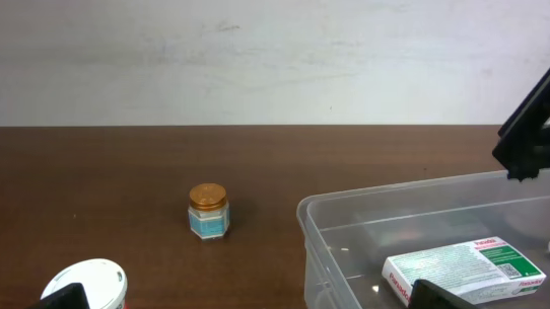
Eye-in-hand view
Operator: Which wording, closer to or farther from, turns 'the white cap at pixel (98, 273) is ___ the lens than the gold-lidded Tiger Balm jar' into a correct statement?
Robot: closer to
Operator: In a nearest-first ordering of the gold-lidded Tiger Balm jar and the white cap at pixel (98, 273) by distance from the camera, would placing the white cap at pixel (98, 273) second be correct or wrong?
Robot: wrong
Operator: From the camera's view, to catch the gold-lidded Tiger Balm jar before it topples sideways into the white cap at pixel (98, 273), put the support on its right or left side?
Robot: left
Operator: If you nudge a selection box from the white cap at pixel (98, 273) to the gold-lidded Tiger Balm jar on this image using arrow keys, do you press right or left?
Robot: right
